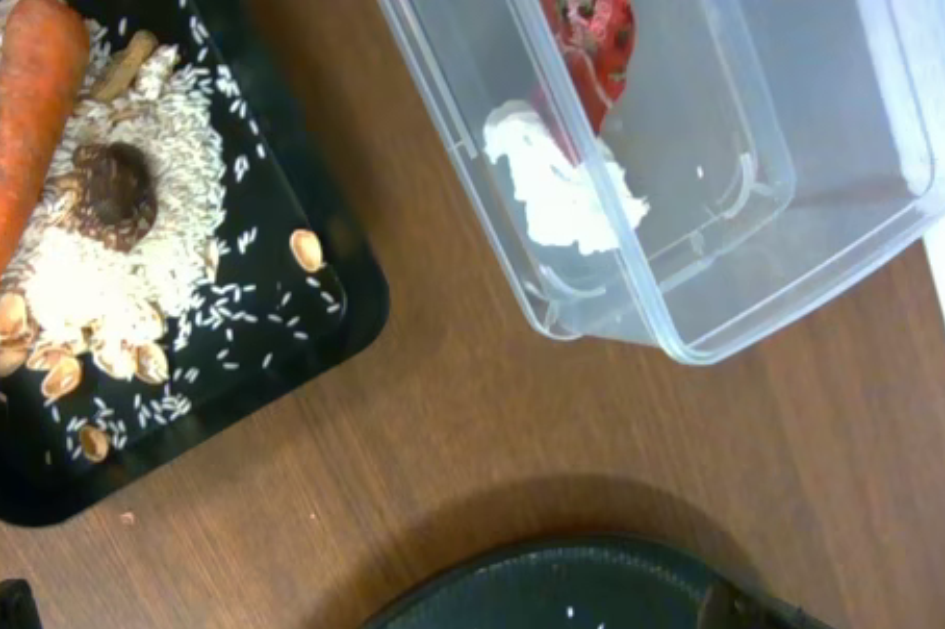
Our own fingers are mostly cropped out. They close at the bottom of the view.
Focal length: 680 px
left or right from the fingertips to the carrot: left
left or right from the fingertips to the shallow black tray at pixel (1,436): left
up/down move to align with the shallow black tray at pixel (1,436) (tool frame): down: 8.0cm
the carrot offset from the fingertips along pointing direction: 21.7cm
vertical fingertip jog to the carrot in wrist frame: up: 7.4cm
